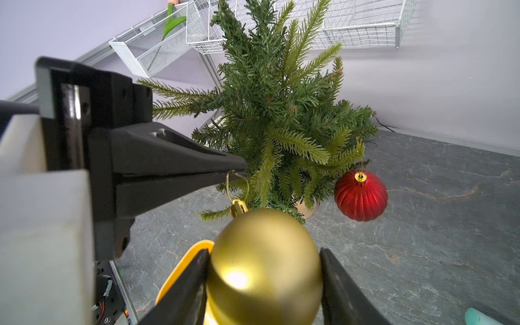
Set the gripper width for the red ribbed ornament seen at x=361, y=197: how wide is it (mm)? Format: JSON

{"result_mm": 54}

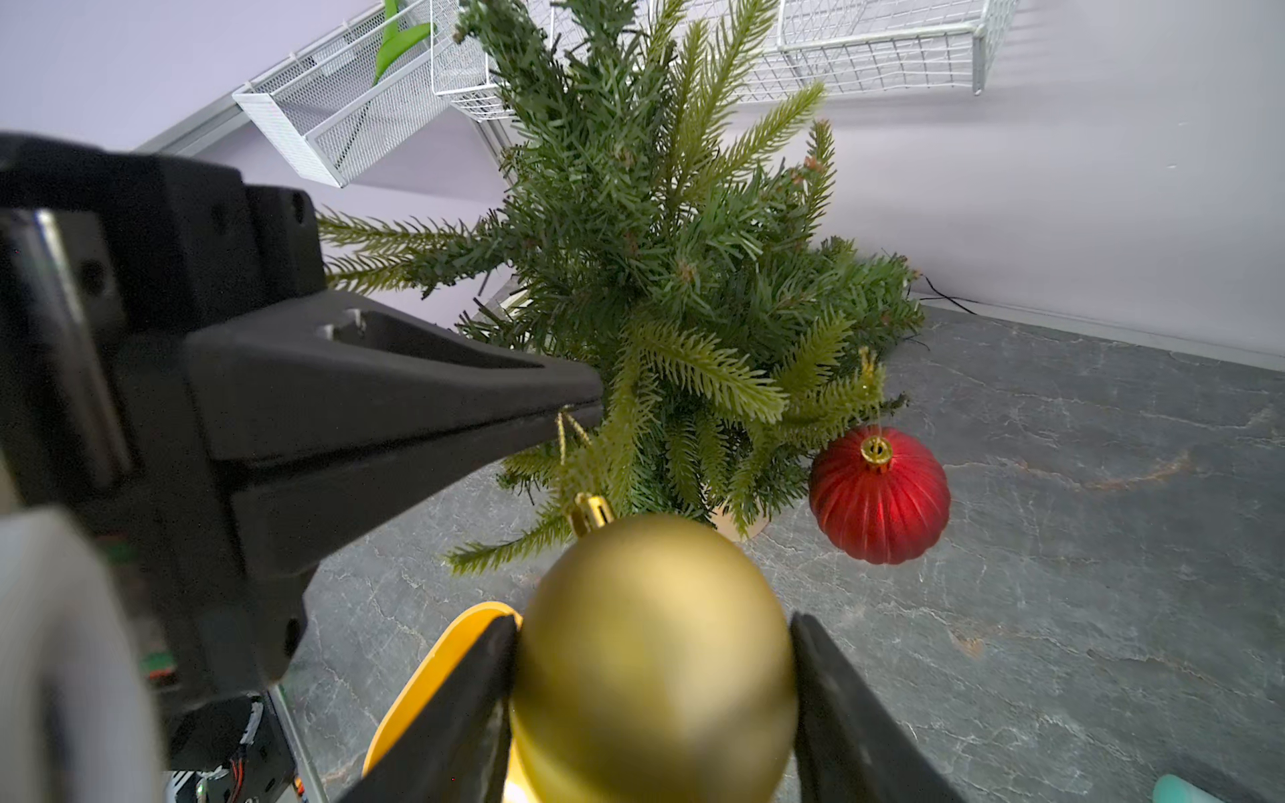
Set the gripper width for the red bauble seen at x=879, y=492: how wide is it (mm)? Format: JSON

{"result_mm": 53}

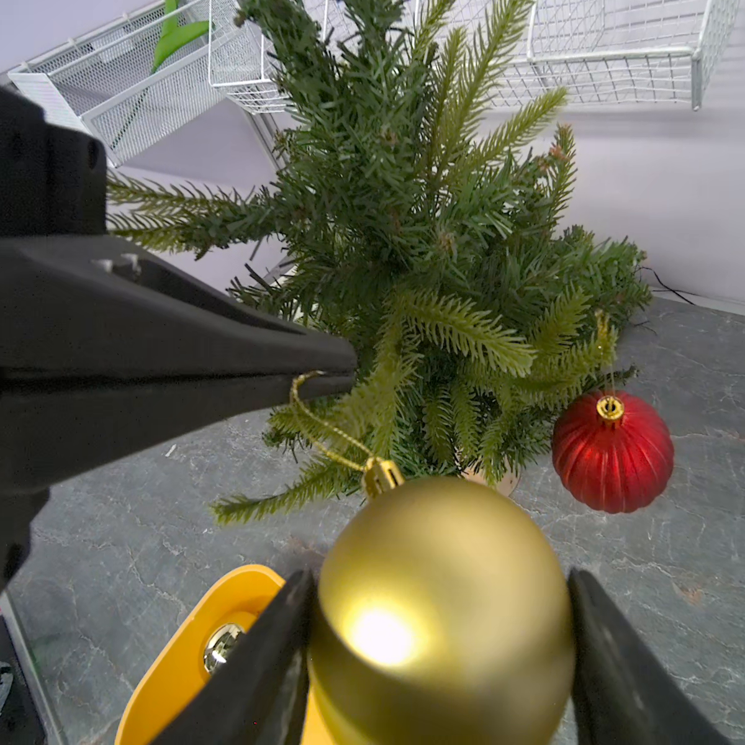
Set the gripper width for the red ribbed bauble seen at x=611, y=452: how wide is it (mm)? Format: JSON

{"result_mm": 53}

